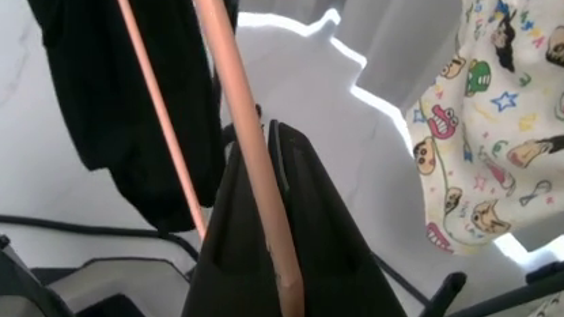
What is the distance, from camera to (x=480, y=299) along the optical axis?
3.996ft

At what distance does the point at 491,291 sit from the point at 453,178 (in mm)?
729

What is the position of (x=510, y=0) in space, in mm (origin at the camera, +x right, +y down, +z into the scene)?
(264, -185, 538)

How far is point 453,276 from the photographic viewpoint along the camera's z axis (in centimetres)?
124.4

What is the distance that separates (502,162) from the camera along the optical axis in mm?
530

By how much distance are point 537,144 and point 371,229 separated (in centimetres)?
81.6

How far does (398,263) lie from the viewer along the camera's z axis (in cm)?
125.8

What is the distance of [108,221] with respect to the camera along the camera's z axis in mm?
1150

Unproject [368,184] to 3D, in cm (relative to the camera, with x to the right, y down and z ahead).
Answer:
(24.9, 7.4, 132.7)

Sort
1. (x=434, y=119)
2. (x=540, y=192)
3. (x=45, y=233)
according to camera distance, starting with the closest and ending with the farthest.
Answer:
(x=540, y=192) → (x=434, y=119) → (x=45, y=233)

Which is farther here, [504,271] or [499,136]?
[504,271]

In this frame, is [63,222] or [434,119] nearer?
[434,119]

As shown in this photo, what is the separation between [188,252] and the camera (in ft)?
3.704

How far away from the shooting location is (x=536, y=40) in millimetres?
501

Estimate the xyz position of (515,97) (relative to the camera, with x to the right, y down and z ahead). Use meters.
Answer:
(0.274, -0.073, 0.551)

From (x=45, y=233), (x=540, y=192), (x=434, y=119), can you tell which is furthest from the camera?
(x=45, y=233)

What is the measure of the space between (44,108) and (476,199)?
46.69 inches

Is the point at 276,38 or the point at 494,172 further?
the point at 276,38

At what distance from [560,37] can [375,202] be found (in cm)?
87.3

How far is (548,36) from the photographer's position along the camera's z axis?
489 millimetres

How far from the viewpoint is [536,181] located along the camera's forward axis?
489 millimetres

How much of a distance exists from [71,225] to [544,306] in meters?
1.063

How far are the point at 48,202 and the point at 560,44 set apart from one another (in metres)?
1.172
